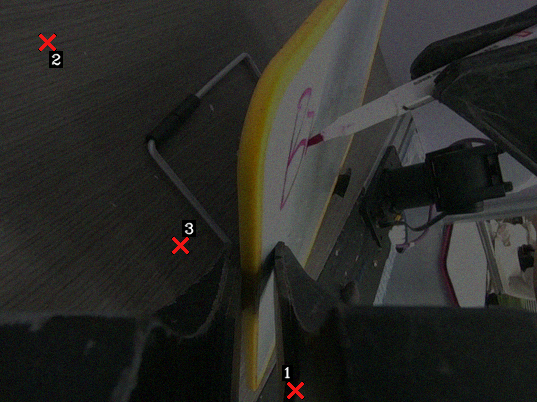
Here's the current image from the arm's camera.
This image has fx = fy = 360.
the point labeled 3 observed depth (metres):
0.23
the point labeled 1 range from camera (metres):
0.06
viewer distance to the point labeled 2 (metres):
0.18
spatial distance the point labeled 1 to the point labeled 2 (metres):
0.20
